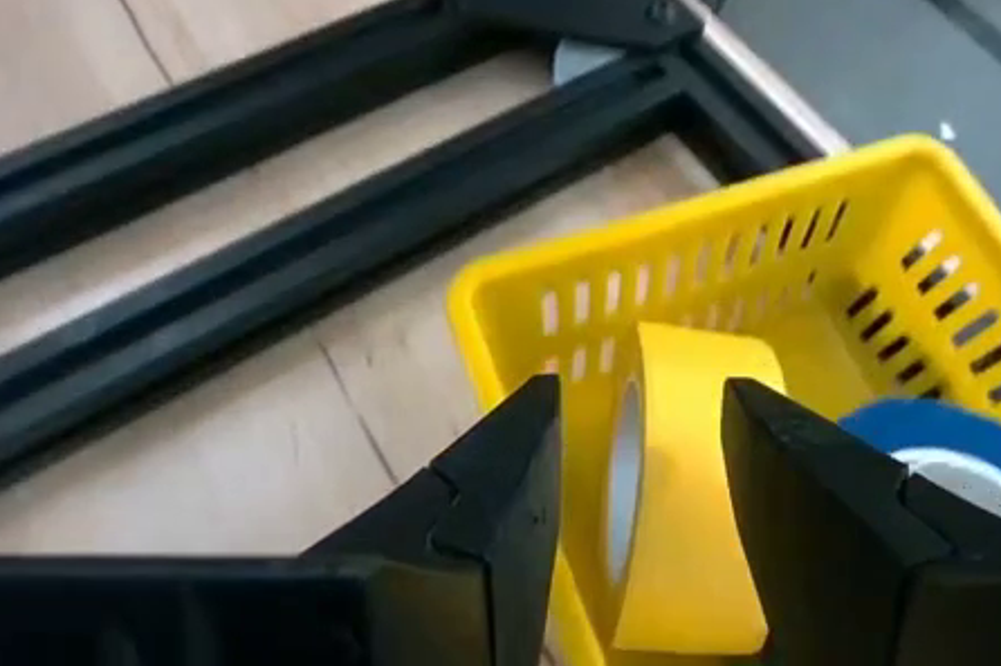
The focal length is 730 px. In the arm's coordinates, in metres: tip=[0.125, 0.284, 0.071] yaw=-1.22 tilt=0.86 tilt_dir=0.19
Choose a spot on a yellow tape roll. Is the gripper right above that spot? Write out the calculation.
Yellow tape roll: at (685, 483)
Where the gripper would land: (624, 435)
Error right in the image ~ 0.010 m
Error up in the image ~ -0.007 m
Image right, in the arm's axes = (cos(yaw), sin(yaw)) = (cos(-1.22), sin(-1.22)) = (0.344, -0.939)
Image up, in the arm's axes = (-sin(yaw), cos(yaw)) = (0.939, 0.344)
Move = error right * image right + error up * image up = 0.010 * (0.344, -0.939) + (-0.007) * (0.939, 0.344) = (-0.003, -0.012) m
Target = tip + move = (0.125, 0.284) + (-0.003, -0.012) = (0.122, 0.272) m
Distance to move = sqrt((-0.003)**2 + (-0.012)**2) = 0.012 m
Lined up (within 0.02 m)? 0.012 < 0.02, so yes
